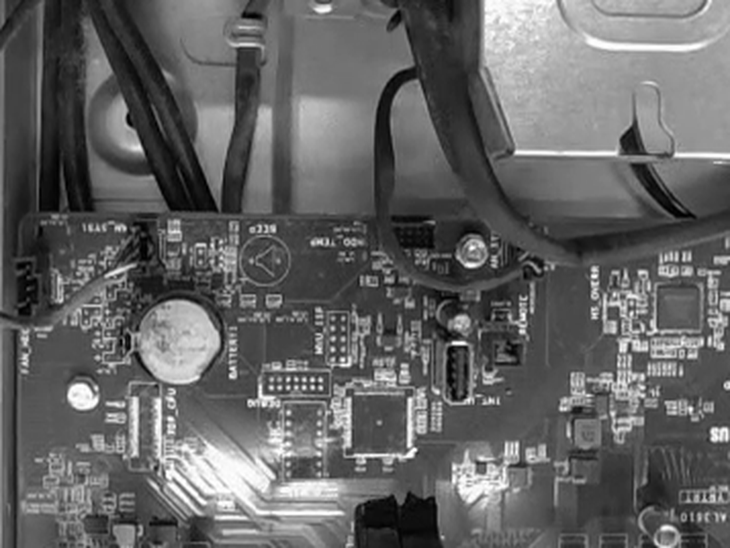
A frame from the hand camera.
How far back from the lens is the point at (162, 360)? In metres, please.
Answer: 0.190 m
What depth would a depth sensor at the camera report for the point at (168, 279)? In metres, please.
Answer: 0.195 m
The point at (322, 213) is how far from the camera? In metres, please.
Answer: 0.211 m
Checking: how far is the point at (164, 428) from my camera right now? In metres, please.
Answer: 0.198 m
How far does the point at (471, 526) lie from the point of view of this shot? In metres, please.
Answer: 0.205 m
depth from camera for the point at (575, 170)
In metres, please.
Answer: 0.214 m
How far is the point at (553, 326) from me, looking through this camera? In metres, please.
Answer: 0.204 m
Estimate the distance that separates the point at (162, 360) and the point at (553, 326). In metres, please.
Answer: 0.095 m
